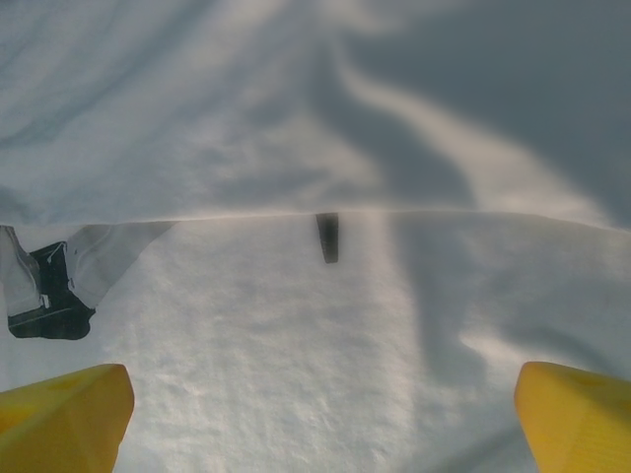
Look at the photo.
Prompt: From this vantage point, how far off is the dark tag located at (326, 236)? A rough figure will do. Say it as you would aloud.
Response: Eighteen centimetres

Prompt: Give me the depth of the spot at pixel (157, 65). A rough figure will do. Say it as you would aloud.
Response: Twenty-one centimetres

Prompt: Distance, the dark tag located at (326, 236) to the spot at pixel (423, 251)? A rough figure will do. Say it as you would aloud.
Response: Four centimetres

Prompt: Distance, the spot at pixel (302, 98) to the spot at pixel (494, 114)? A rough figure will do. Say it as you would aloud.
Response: Eight centimetres

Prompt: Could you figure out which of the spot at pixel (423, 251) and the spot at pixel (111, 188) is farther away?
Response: The spot at pixel (111, 188)

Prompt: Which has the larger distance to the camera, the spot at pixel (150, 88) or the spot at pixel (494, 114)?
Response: The spot at pixel (150, 88)

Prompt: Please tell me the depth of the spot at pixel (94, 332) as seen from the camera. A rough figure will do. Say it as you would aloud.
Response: Twenty-four centimetres

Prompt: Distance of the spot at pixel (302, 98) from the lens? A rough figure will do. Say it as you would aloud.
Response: Eighteen centimetres

